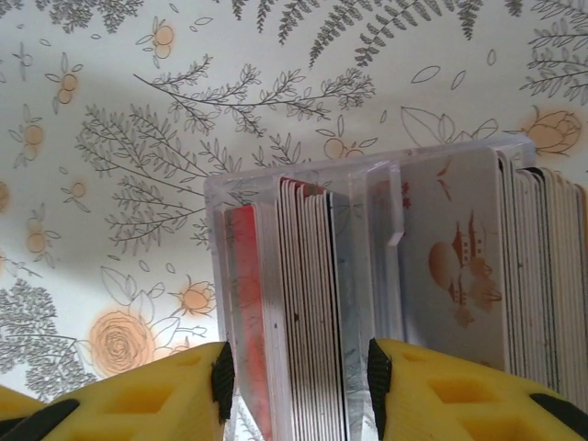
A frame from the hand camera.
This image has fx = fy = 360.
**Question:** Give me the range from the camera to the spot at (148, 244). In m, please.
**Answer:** ~0.187 meters.

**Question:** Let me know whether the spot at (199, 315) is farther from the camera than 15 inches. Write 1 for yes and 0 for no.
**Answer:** 0

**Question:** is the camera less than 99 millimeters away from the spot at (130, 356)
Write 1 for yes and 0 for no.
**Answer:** 0

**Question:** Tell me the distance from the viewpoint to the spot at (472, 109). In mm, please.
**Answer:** ~150 millimeters.

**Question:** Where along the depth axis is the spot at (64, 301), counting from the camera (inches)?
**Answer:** ~7.9 inches.

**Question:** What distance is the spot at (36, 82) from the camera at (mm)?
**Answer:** ~199 millimeters.

